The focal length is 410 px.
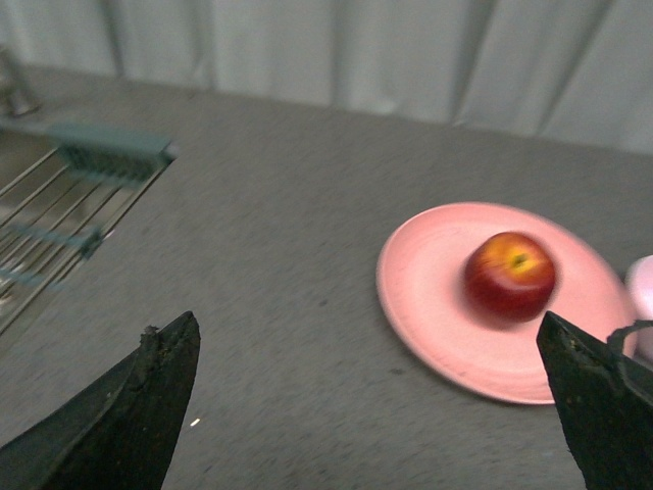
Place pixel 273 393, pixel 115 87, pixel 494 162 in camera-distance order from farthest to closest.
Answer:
1. pixel 115 87
2. pixel 494 162
3. pixel 273 393

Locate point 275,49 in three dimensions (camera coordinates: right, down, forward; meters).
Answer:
(-0.080, -0.325, 0.653)

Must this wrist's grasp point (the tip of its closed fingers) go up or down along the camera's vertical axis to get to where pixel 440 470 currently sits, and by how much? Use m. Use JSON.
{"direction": "down", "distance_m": 0.142}

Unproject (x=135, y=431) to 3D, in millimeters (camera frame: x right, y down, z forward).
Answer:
(-34, 32, 72)

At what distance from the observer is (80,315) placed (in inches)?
15.30

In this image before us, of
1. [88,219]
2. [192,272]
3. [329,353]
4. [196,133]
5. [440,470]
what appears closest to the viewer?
[440,470]

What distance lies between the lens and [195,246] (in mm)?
458

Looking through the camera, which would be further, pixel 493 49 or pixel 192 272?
pixel 493 49

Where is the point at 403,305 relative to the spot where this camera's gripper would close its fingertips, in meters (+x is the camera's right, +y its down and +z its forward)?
(0.064, 0.033, 0.285)

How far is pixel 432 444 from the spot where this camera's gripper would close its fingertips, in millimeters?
256

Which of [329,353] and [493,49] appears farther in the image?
[493,49]

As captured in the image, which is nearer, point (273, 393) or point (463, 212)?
point (273, 393)

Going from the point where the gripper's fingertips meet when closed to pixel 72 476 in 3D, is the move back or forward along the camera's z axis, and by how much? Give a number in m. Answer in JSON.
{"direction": "back", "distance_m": 0.044}

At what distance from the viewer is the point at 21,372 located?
349mm

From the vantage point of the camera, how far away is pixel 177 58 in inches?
28.16

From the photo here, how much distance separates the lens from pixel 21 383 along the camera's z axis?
1.122 ft

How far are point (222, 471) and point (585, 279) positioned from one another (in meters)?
0.38

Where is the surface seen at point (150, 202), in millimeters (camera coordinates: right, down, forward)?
(-221, -62, 513)

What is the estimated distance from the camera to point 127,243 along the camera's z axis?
18.16 inches

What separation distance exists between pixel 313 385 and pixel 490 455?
14.6cm

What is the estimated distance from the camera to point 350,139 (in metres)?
0.62

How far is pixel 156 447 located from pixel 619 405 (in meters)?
0.09

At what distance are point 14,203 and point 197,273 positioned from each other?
0.32 m

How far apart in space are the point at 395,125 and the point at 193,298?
1.399 feet

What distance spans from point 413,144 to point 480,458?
1.445ft

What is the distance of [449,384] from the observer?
13.58 inches

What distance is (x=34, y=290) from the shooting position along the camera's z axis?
413mm
